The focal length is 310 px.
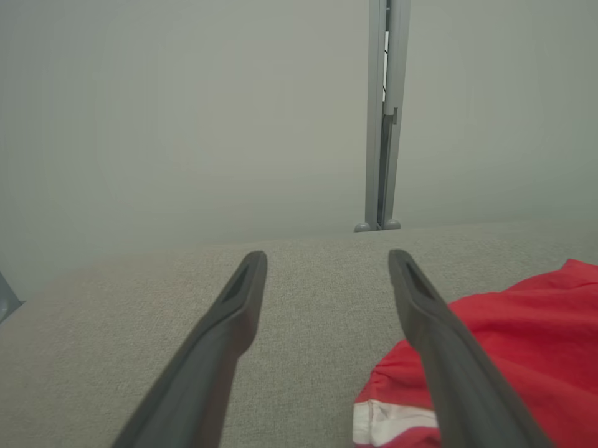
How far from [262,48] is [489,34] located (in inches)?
17.13

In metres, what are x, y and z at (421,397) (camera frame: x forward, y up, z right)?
(0.169, -0.103, 0.072)

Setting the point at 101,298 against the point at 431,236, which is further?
the point at 431,236

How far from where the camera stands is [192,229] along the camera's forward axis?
2.510 feet

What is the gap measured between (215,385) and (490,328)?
0.210 metres

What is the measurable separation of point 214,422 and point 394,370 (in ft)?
0.473

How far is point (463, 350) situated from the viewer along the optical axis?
6.1 cm

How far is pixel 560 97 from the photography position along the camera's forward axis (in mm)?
591

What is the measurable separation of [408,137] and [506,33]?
26.1cm

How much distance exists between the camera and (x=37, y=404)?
240mm

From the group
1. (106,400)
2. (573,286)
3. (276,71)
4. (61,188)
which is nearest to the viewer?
(573,286)

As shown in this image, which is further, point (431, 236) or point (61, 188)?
point (61, 188)

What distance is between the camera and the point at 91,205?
74.6 centimetres

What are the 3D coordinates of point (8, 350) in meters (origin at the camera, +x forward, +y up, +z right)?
(0.309, -0.123, -0.282)

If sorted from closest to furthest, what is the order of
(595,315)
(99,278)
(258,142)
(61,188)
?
(595,315) → (99,278) → (258,142) → (61,188)

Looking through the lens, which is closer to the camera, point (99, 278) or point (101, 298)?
point (101, 298)

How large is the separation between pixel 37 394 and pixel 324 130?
581 mm

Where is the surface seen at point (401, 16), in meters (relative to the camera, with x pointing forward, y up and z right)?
(0.558, 0.386, 0.190)

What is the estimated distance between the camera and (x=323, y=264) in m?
0.368

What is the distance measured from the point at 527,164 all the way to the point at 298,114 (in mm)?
537

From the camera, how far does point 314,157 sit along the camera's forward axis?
675 mm

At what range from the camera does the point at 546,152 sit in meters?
0.644

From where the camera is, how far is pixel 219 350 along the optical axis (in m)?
0.068
